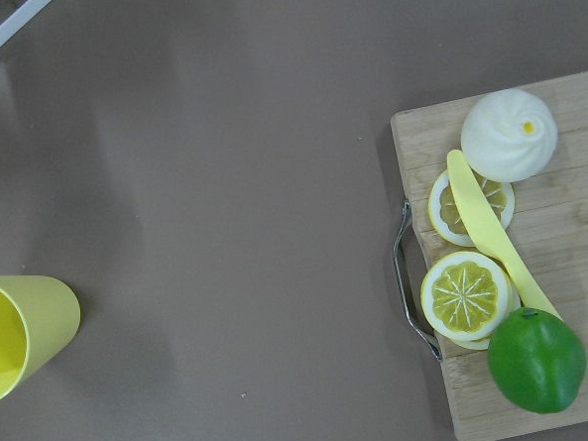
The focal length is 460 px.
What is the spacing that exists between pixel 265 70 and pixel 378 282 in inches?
6.96

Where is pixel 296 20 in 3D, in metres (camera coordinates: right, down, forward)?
(0.002, -0.147, 0.341)

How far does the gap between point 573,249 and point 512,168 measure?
0.271 ft

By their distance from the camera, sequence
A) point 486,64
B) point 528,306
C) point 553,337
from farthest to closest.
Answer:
point 486,64, point 528,306, point 553,337

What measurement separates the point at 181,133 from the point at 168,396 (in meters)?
0.20

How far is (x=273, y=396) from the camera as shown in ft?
1.11

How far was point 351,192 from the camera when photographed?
33.9cm

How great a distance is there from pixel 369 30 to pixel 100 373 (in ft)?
1.06

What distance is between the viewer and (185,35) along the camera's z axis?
344 millimetres

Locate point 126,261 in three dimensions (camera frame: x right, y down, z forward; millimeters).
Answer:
(-125, 30, 344)

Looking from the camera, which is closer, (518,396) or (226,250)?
(518,396)

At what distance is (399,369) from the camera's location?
336 millimetres

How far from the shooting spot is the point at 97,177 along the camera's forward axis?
1.133ft

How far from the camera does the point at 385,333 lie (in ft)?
1.10

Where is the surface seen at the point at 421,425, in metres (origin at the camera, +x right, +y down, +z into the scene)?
(0.094, 0.150, 0.335)

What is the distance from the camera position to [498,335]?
0.949ft

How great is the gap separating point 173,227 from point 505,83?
0.27 m

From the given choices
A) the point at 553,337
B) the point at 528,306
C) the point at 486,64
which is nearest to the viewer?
the point at 553,337

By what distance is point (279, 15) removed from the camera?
342mm

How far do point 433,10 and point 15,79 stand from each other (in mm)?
315

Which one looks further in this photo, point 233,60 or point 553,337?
point 233,60

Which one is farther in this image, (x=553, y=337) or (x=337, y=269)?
(x=337, y=269)

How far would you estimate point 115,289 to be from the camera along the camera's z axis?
0.34m
